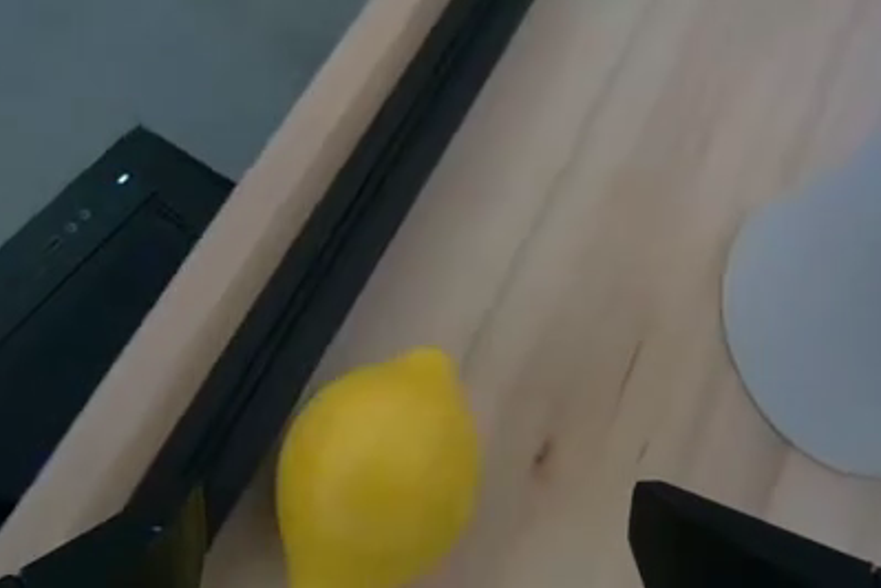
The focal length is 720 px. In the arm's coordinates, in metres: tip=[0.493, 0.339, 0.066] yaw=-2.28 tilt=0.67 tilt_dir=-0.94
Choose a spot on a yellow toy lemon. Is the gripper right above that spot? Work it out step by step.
Yellow toy lemon: at (380, 463)
Spot straight below the gripper: (375, 544)
Gap right in the image: about -0.001 m
Gap up in the image: about 0.015 m
Image right, in the arm's axes = (cos(yaw), sin(yaw)) = (cos(-2.28), sin(-2.28)) = (-0.651, -0.759)
Image up, in the arm's axes = (-sin(yaw), cos(yaw)) = (0.759, -0.651)
Move = gap right * image right + gap up * image up = -0.001 * (-0.651, -0.759) + 0.015 * (0.759, -0.651) = (0.012, -0.009) m
Goal = tip + move = (0.493, 0.339) + (0.012, -0.009) = (0.505, 0.330) m
Distance to move = sqrt(0.012^2 + (-0.009)^2) = 0.015 m
Lined up (within 0.02 m)? 0.015 < 0.02, so yes
